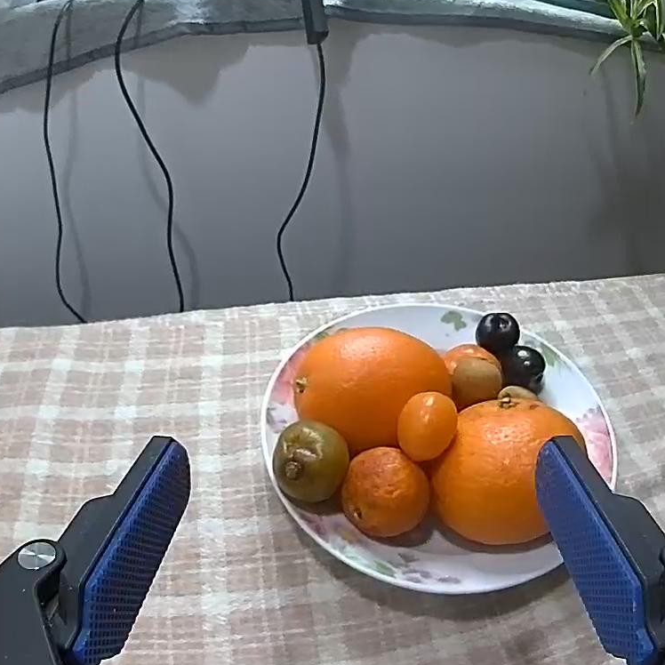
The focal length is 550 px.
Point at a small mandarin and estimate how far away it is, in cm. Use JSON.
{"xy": [385, 492], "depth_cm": 20.7}
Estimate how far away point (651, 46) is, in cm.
48.8
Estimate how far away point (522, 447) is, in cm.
20.7
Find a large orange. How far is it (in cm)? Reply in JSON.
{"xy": [494, 472], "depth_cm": 20.4}
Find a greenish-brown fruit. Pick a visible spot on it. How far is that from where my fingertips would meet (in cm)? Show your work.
Where the fingertips would meet: at (362, 439), depth ~ 13.1 cm
Greenish-brown fruit: at (309, 460), depth ~ 20.8 cm
Forward = object depth - fingertip depth = 20.8 - 13.1 = 7.7 cm
Right of the fingertips ~ -2.1 cm
Down from the fingertips ~ 3.0 cm
Straight-line distance = sqrt(forward**2 + right**2 + down**2) = sqrt(7.7**2 + (-2.1)**2 + 3.0**2) = 8.5 cm
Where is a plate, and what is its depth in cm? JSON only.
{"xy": [463, 574], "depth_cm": 20.1}
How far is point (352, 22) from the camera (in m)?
0.428
